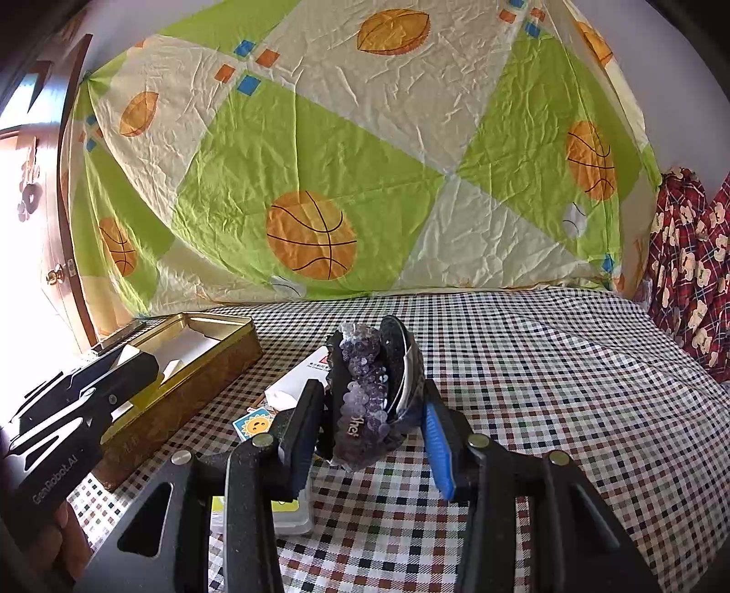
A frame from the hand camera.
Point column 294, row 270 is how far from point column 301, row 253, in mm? It's about 35 mm.
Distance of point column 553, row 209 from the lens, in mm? Maybe 394 mm.
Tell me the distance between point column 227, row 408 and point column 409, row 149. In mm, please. Just about 436 mm.
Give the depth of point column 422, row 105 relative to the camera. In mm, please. That's 353 mm.
